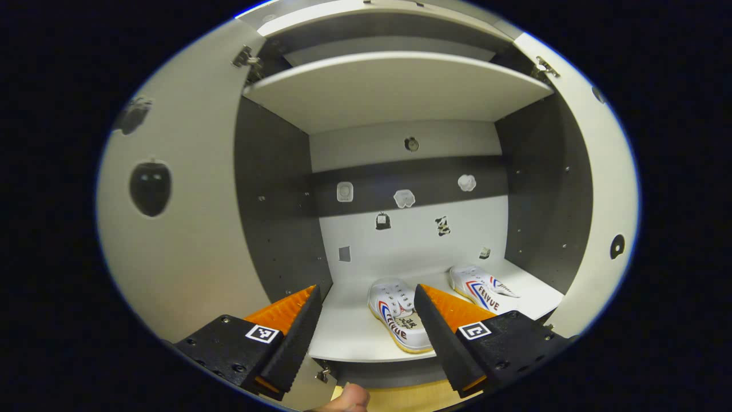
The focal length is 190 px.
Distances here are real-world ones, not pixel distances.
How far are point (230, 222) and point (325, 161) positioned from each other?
0.284 metres

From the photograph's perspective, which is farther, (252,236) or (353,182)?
(353,182)

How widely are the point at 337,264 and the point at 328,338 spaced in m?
0.212

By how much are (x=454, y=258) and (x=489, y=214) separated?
14.4 cm

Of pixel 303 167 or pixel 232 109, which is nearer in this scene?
pixel 232 109

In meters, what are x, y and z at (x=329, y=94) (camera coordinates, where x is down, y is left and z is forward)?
(-0.200, 0.056, 0.231)

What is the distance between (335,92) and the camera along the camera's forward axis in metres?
0.227

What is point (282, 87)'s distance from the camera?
184 millimetres

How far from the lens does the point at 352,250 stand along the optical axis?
1.322ft

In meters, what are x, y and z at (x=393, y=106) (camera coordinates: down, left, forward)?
(-0.214, -0.051, 0.292)

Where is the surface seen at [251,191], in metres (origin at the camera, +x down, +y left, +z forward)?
(-0.019, 0.127, 0.173)

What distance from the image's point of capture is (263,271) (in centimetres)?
16.8

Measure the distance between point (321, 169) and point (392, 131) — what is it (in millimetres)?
179

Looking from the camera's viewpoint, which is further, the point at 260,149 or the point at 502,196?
the point at 502,196

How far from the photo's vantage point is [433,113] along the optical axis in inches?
12.65

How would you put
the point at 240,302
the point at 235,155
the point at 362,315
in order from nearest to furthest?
the point at 240,302
the point at 235,155
the point at 362,315

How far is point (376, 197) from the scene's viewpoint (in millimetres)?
379

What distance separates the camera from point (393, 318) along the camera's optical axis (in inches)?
9.73

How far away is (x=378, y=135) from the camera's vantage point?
1.181 feet

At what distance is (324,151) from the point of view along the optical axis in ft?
1.239

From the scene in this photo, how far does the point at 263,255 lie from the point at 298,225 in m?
0.121

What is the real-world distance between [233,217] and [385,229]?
0.305m

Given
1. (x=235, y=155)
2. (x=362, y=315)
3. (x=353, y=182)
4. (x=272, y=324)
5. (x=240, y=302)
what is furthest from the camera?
(x=353, y=182)
